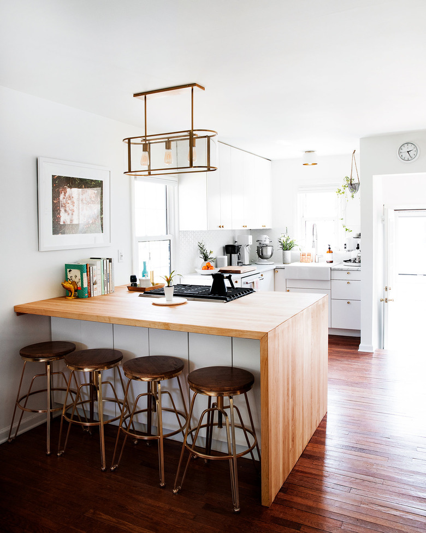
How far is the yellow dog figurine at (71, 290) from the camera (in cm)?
351.0
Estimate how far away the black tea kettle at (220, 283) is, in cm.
340.4
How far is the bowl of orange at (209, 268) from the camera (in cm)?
534.0
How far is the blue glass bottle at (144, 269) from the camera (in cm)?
420.7
